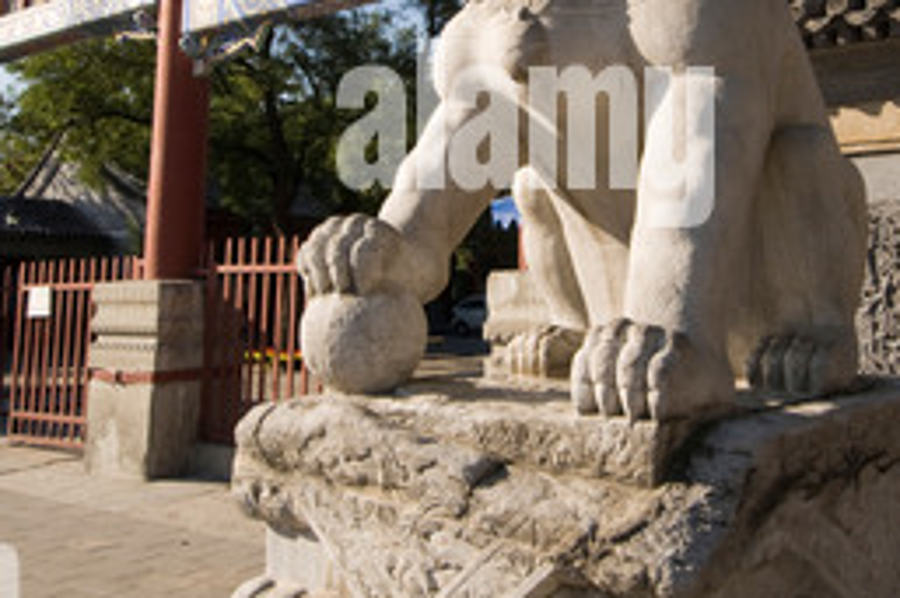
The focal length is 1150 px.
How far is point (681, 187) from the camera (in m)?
1.91
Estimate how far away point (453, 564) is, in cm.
176.5
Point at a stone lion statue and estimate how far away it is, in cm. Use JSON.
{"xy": [611, 12], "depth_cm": 209.2}
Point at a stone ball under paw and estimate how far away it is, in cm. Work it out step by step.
Pixel: (365, 340)
Endpoints: (302, 344), (425, 337)
Apparent size = sqrt((425 - 302)^2 + (344 - 337)^2) = 123 px
Actual size ≈ 21.5 cm
Depth = focal length * actual size / apparent size = 1150 * 21.5 / 123 = 201.0 cm
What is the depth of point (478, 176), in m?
2.25
